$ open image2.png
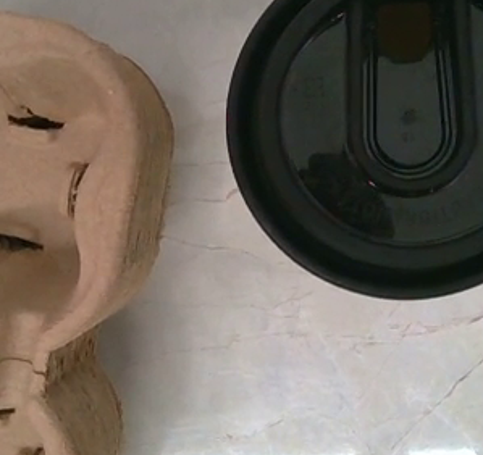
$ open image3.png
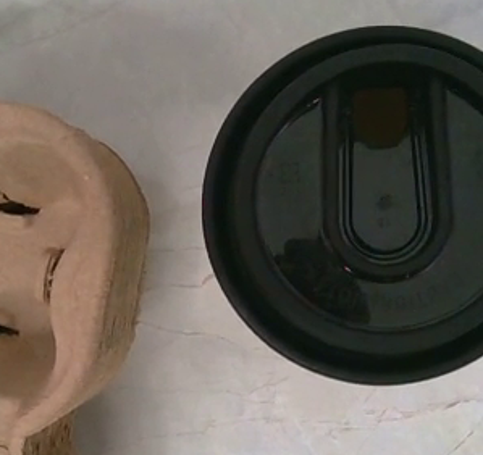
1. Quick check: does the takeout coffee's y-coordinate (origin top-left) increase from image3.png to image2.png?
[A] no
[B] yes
A
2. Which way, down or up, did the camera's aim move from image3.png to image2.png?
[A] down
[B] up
A
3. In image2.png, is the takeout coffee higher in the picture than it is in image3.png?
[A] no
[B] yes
B
